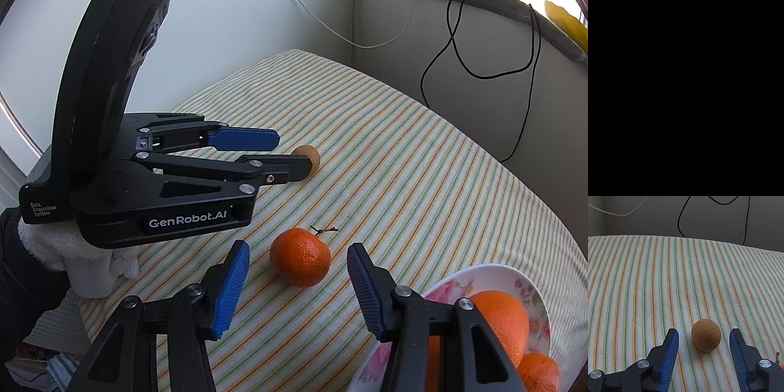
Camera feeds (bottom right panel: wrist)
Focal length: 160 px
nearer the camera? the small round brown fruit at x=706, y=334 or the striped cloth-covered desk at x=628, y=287 the small round brown fruit
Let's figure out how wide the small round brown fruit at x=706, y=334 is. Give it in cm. 2.5 cm
